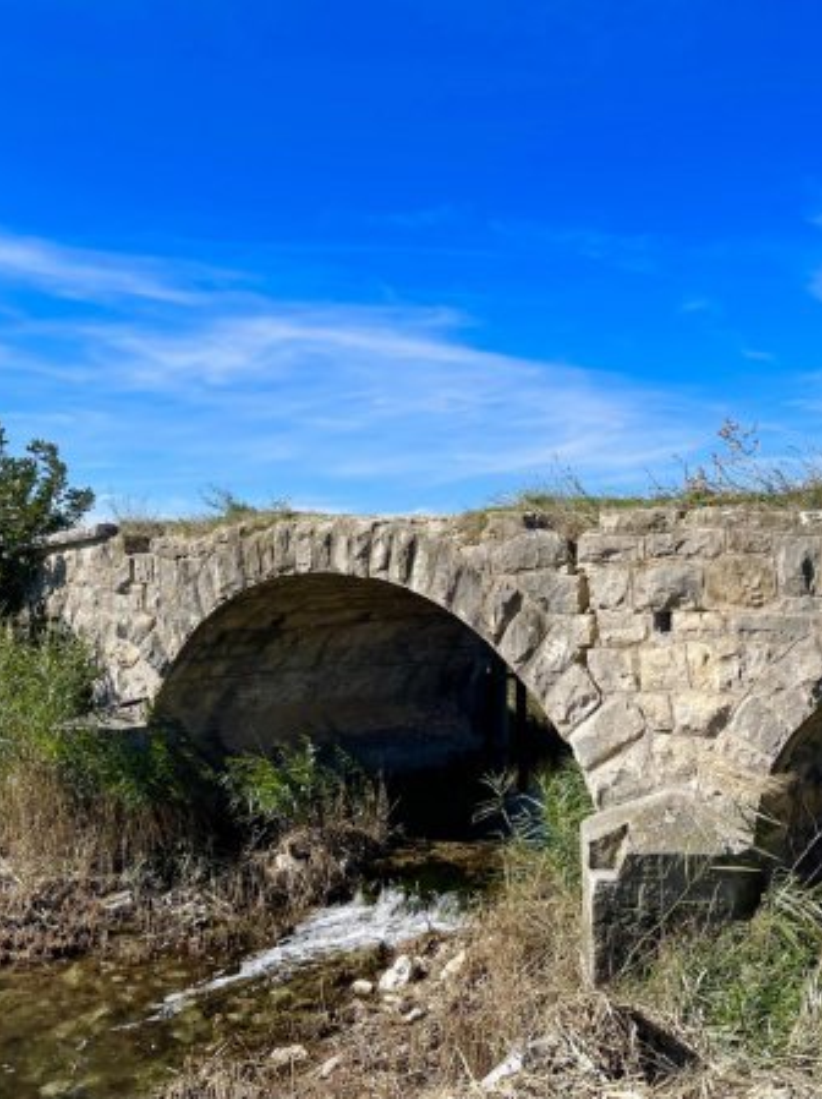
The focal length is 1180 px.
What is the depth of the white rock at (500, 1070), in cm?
413.5
